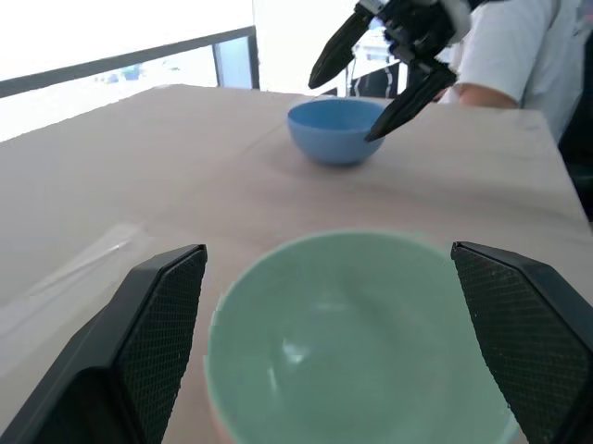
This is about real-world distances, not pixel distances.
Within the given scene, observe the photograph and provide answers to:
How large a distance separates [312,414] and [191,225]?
0.227 m

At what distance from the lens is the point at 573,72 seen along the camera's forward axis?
741 mm

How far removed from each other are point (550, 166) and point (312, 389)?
39.8cm

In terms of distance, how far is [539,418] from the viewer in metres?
0.066

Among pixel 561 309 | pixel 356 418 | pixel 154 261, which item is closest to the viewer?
pixel 561 309

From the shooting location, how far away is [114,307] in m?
0.066

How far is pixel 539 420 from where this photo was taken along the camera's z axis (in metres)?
0.066

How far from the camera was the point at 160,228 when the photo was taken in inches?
14.19

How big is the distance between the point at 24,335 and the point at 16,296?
0.168 ft

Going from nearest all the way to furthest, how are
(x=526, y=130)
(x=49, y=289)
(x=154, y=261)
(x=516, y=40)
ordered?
(x=154, y=261), (x=49, y=289), (x=526, y=130), (x=516, y=40)

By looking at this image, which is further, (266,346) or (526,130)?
(526,130)

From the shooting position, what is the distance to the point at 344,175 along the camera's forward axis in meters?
0.431

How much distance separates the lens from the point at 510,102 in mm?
725

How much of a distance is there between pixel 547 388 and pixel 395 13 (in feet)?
0.919

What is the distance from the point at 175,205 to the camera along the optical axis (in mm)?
395

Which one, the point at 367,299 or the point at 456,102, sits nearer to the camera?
the point at 367,299

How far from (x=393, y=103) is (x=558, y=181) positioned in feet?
0.757

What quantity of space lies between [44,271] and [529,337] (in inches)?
14.25

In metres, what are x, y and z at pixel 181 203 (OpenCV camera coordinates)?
(-0.126, -0.021, 0.398)

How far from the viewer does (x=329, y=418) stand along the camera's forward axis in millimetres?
189

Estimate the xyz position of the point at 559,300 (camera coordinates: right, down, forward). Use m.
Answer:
(0.047, 0.014, 0.065)

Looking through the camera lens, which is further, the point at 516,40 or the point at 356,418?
the point at 516,40

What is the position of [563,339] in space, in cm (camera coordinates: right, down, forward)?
(4.4, 1.9, 6.0)
